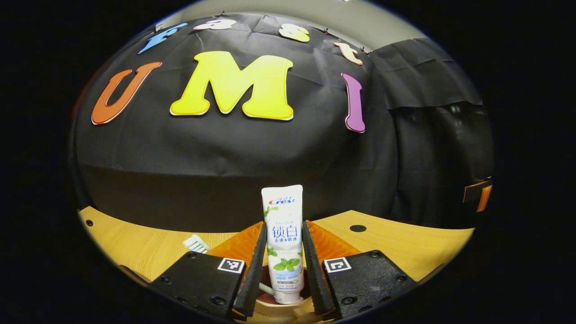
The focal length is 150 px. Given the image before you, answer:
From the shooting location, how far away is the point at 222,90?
0.309 metres

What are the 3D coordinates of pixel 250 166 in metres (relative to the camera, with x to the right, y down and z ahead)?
(-0.086, 0.002, 0.344)

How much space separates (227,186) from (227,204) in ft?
0.163

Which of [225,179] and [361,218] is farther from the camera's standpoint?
[361,218]

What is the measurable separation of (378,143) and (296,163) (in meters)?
0.491

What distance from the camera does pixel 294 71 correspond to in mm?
414

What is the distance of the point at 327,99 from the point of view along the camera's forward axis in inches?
18.37

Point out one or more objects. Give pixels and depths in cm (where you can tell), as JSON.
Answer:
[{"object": "tan cup", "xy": [288, 310]}, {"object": "white toothpaste tube", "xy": [283, 216], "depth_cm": 12.5}]

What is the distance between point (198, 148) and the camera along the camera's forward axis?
28.9 cm

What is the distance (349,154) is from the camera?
0.501m

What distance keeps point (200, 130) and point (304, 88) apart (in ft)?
1.198

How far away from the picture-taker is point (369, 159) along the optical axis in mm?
566

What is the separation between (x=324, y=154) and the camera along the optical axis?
446 mm

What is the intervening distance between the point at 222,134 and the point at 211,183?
5.37 inches

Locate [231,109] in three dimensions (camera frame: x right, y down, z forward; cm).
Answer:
(-13.8, -16.5, 32.5)

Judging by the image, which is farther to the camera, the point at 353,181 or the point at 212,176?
the point at 353,181

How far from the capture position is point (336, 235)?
33.5cm

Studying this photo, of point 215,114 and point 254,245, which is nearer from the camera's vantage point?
point 254,245
